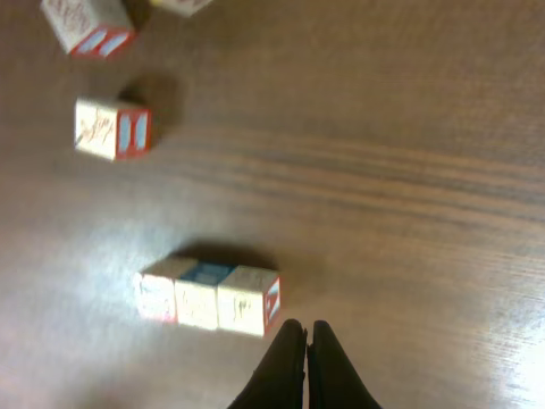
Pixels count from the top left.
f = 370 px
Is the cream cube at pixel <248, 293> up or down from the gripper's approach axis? To aim directly at the cream cube at pixel <248, 293>, the end effector must shift, in its own frame, down.
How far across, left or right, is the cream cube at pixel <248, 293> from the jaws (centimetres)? Seen from the wrist camera, the cream cube at pixel <248, 293> is offset from the fingertips by 3.4 cm left.
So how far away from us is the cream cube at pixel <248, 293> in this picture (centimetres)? From the lens, the cream cube at pixel <248, 293> is about 21.8 cm away.
